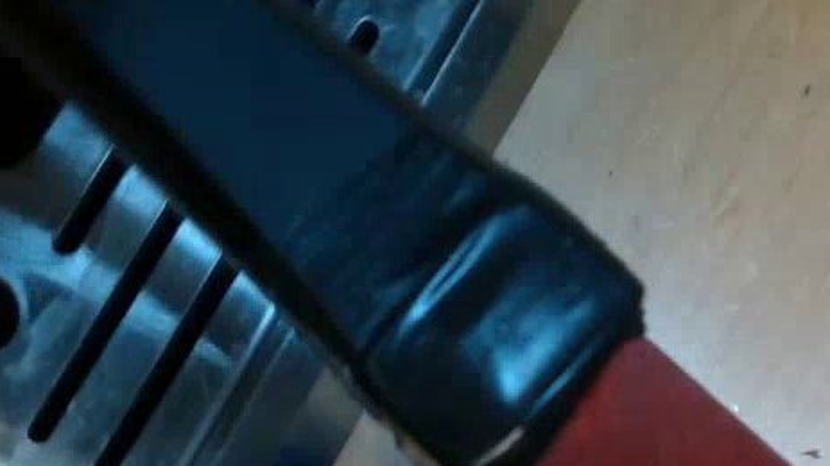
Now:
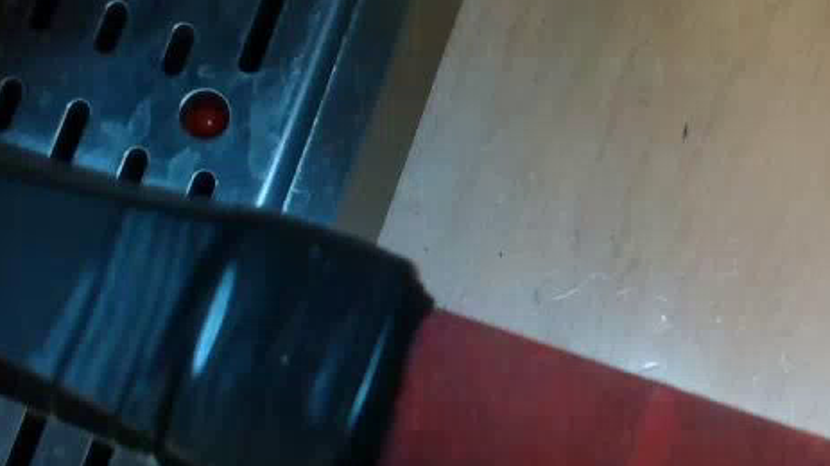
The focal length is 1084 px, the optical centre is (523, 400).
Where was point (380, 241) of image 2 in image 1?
[496, 137]
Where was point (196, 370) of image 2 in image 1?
moved
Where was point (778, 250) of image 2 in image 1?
out of view
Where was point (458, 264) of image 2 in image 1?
[567, 175]
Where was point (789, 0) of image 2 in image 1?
out of view
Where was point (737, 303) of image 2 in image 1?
[827, 265]
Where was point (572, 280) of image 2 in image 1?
[675, 212]
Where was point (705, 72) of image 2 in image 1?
out of view
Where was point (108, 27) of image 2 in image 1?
out of view
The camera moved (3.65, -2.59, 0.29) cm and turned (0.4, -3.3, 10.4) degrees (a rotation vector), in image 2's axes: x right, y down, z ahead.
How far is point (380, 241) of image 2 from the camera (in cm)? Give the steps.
Match in image 1: (496, 137)
Lens distortion: small
Corrected for the turn = (496, 137) rotated by (-0.4, 3.3, -10.4) degrees = (512, 149)
Shift in x = 512 - 380 = 132 px
Pixels from centre = 512 - 523 = -11 px
Depth = (focal length * move right - pixels from centre * move ahead) / shift = (1084 * 3.65 - (-11) * 0.29) / 132 = (3956.6 - (-3.19)) / 132 = 3959.79 / 132 = 30.0 cm
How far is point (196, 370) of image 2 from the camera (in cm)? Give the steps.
Match in image 1: it moved, so can't triangulate
Depth by eye: about 9.7 cm
